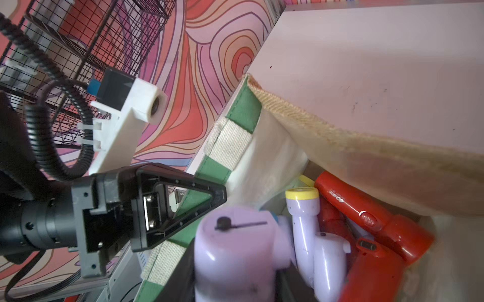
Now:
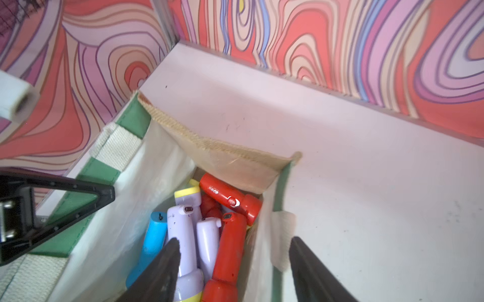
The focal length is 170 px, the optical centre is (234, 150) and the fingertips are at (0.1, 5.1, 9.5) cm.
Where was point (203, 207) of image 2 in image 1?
[320, 217]
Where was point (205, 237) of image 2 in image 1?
[326, 261]
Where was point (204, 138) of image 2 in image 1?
[351, 134]
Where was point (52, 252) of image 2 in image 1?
[180, 241]
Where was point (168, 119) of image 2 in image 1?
[286, 106]
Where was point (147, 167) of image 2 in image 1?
[257, 164]
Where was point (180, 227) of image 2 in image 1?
[295, 240]
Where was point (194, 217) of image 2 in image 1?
[312, 229]
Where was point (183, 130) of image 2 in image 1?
[308, 120]
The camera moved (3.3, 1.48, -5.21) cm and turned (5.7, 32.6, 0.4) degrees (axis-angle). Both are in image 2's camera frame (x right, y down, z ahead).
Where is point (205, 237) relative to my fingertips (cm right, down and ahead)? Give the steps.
Same point in image 1: (326, 261)
Lens distortion: small
Without the rotation = (326, 261) rotated by (-5.7, -32.6, -0.4) degrees = (225, 270)
Shift in y = 270 − 237 = 33 px
Pixels from centre = 270 − 150 = 120 px
Depth = (focal length × move down − pixels from centre × move ahead) / shift = (170 × 1.48 − 120 × (-5.21)) / 33 = (251.6 − (-625.2)) / 33 = 876.8 / 33 = 26.6 cm
Right of the camera ≈ -4.6 cm
Down from the camera ≈ 12.8 cm
From the fingertips = (right, down, depth) − fingertips = (-4.6, 12.8, 26.6) − (0.1, 5.1, 9.5) = (-4.7, 7.7, 17.1) cm
Is that point where the fingertips would close? no
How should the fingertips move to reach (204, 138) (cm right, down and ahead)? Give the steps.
Same point in image 1: (351, 134)
Lens distortion: small
Without the rotation = (351, 134) rotated by (-5.7, -32.6, -0.4) degrees = (239, 152)
Shift in x = 239 − 204 = 35 px
Pixels from centre = 239 − 234 = 5 px
Depth = (focal length × move right − pixels from centre × move ahead) / shift = (170 × 3.3 − 5 × (-5.21)) / 35 = (561 − (-26.05)) / 35 = 587.05 / 35 = 16.8 cm
Right of the camera ≈ -3.1 cm
Down from the camera ≈ -1.1 cm
From the fingertips = (right, down, depth) − fingertips = (-3.1, -1.1, 16.8) − (0.1, 5.1, 9.5) = (-3.2, -6.2, 7.3) cm
Is that point where the fingertips would close? no
